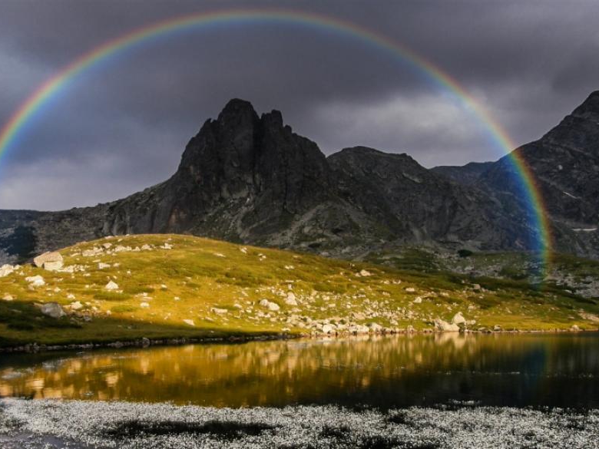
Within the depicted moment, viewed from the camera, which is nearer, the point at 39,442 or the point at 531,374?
the point at 39,442

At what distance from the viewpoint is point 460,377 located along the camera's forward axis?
65358mm

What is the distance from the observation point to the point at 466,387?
58484 millimetres

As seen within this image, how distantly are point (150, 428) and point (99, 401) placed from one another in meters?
11.8

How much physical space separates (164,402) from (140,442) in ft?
43.0

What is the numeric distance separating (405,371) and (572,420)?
2686cm

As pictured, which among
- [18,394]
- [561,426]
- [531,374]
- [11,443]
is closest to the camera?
[11,443]

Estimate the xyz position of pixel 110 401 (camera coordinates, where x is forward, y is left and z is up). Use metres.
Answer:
(48.22, 17.77, -16.69)

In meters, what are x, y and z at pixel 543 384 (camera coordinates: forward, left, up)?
(61.42, -27.35, -18.07)

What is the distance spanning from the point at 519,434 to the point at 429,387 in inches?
765

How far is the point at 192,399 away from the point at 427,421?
2163 cm

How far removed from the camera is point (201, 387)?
5550cm

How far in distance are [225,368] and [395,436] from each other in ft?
117

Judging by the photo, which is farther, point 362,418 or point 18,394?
point 18,394

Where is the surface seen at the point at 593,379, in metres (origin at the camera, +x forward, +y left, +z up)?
(65.27, -34.80, -18.53)

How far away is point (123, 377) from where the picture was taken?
2410 inches

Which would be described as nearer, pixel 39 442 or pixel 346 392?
pixel 39 442

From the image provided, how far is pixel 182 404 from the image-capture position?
1872 inches

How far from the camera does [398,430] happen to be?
3934 cm

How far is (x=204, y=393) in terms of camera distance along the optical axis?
172 ft

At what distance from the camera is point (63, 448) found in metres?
33.8

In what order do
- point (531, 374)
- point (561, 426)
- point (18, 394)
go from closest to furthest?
point (561, 426) < point (18, 394) < point (531, 374)

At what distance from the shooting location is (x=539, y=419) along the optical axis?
43719 mm
